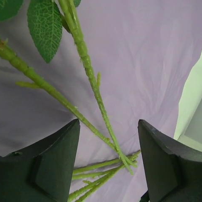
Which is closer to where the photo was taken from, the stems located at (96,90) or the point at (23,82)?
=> The point at (23,82).
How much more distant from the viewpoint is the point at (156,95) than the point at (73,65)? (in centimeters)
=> Roughly 15.0 cm.
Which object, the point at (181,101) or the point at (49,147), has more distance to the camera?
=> The point at (181,101).
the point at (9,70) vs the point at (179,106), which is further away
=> The point at (179,106).
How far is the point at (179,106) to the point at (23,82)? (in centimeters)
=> Roughly 47.2 cm.
